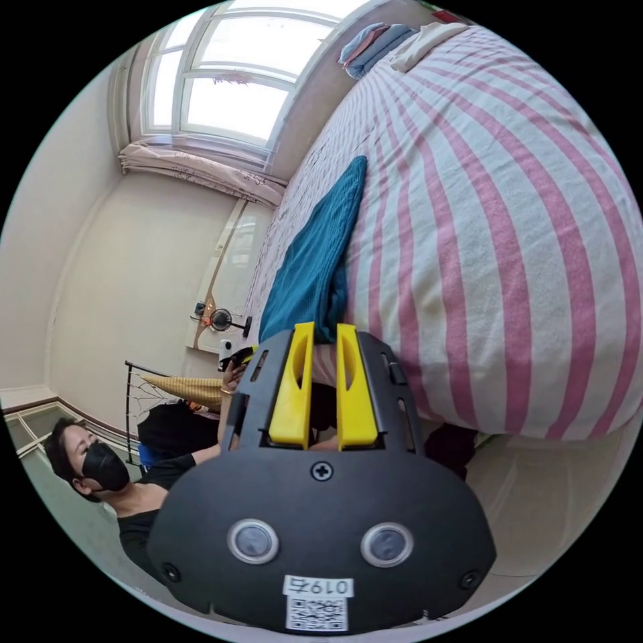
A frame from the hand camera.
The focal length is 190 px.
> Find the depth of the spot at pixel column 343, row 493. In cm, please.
4.0 centimetres.
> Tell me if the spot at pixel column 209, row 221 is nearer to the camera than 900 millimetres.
No.
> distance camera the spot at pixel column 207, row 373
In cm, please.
190.9 centimetres.
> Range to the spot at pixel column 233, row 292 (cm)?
208.1 centimetres.
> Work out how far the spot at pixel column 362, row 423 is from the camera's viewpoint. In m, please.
0.066 metres.
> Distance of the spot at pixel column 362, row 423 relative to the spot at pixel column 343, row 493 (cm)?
2.9 centimetres.
